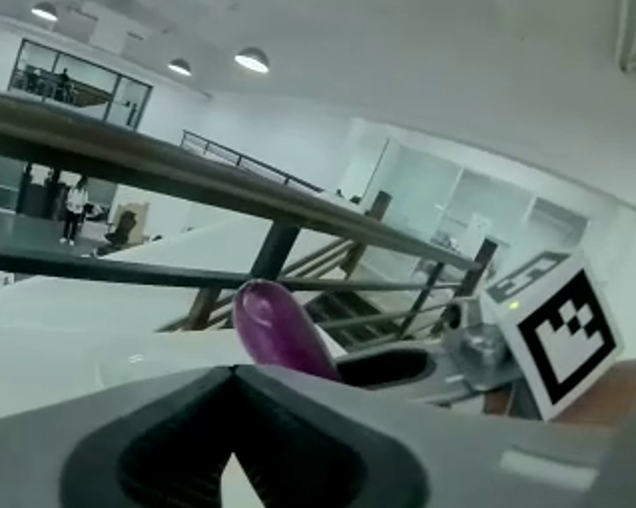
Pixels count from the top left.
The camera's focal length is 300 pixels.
How far away does the eggplant at <282, 325> sit from the point where this was shot? Give it in m.
Answer:
0.19
Tell me if pixel <415, 2> is nearer to the camera than 6 metres. Return a boolean.
Answer:
True
Pixel <148, 24> vs pixel <397, 24>: is the first one farther from the camera? Return a boolean.
Answer:
True
Give the depth of pixel <325, 22> relative to the camera. Give it in m.
Answer:
3.97
Work out how far pixel <240, 30> is from the camera's viewpoint. Give it in m.
Answer:
4.59
how far the eggplant at <282, 325> from pixel <24, 42>
Give it in m.
Answer:
7.84
So how far is pixel <325, 22> from pixel <397, 24>? Give it in m.
Answer:
1.11
distance pixel <415, 2> and pixel <240, 30>
Give it in m.
Answer:
3.23
